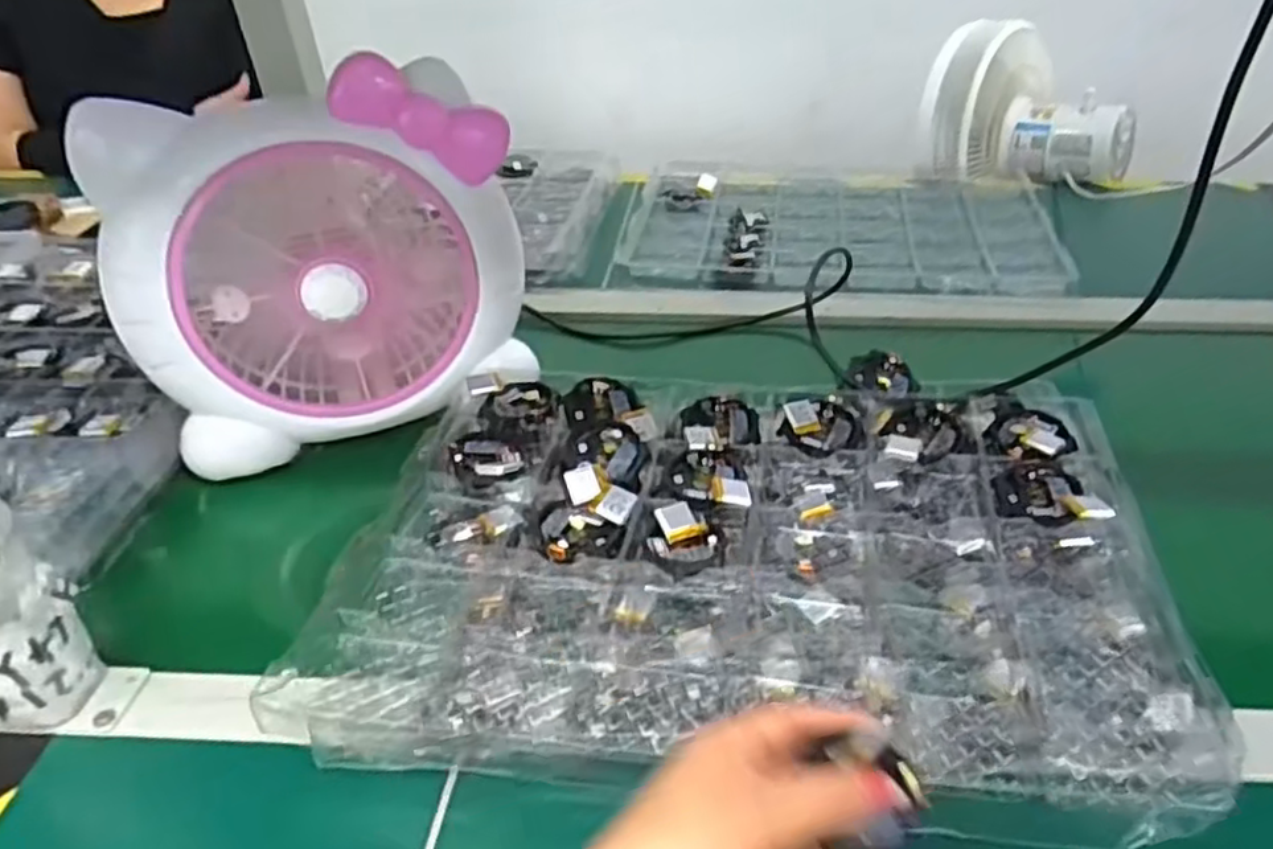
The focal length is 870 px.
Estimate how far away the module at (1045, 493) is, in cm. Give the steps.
Opposite edges: (996, 508), (1113, 509)
True span ≈ 6.9 cm
Span in the image = √((1113 − 996)² + (509 − 508)²) = 117 px
Distance = focal length × true span ÷ span in the image = 870 × 6.9 ÷ 117 = 51.3 cm
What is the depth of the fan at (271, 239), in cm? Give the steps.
Opposite edges: (100, 296), (517, 224)
True span ≈ 29.2 cm
Span in the image = √((517 − 100)² + (296 − 224)²) = 423 px
Distance = focal length × true span ÷ span in the image = 870 × 29.2 ÷ 423 = 60.1 cm
